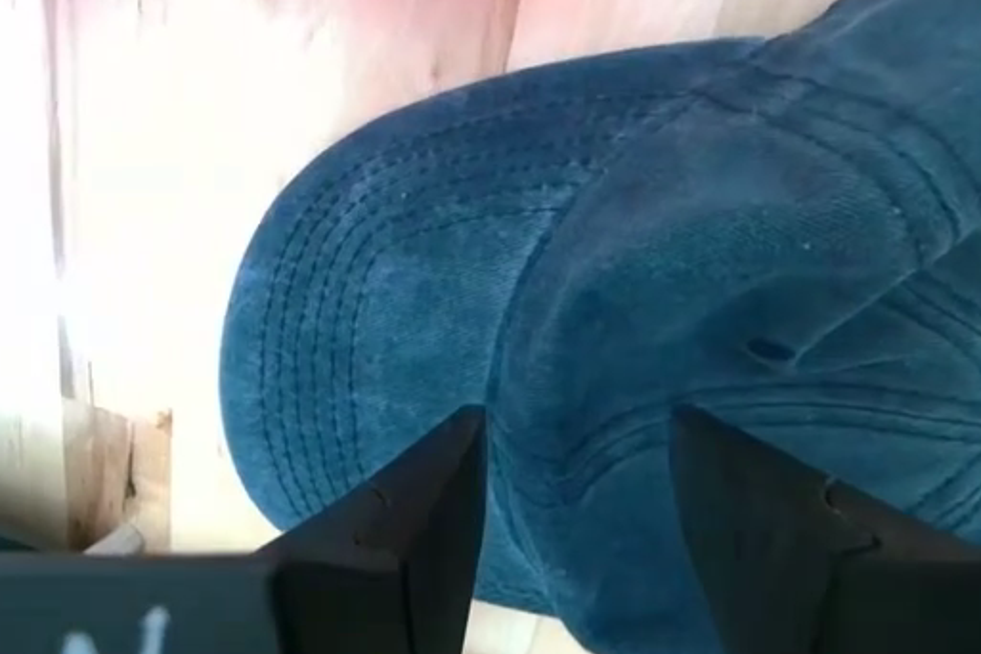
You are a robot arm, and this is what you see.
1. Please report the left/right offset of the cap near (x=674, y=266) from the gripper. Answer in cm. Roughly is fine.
I'd say 2 centimeters right.
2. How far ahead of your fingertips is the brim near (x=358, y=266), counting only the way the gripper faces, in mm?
44 millimeters or so.
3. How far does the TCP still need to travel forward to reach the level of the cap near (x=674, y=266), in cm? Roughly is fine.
Close to 2 centimeters.
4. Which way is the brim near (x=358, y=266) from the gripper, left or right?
Hmm, left.
